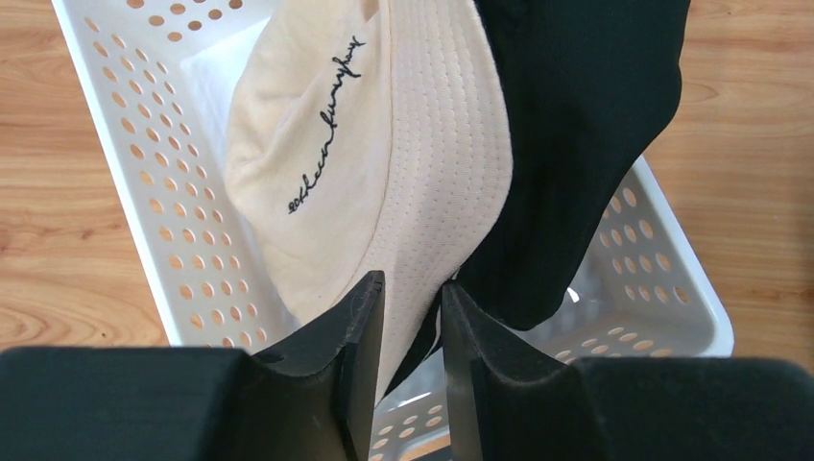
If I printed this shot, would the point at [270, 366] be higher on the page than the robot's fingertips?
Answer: no
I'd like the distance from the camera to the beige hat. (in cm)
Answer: 13.1 cm
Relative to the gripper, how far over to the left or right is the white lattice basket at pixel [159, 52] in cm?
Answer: 15.4 cm to the left
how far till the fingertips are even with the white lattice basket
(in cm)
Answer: 15.6 cm
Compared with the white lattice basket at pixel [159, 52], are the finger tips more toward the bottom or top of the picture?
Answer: bottom
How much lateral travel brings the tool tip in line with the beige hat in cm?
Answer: 0.4 cm to the right
